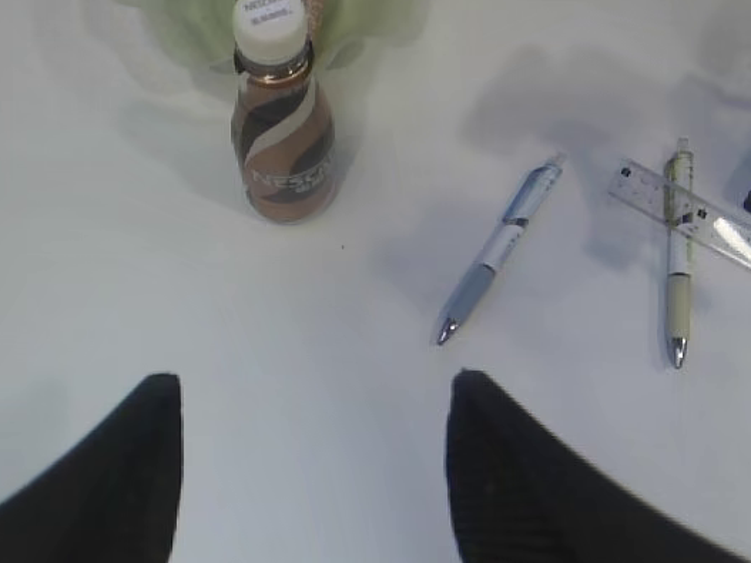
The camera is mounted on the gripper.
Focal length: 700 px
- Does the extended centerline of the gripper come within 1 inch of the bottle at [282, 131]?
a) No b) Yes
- b
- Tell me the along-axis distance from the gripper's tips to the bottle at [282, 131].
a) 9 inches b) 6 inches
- a
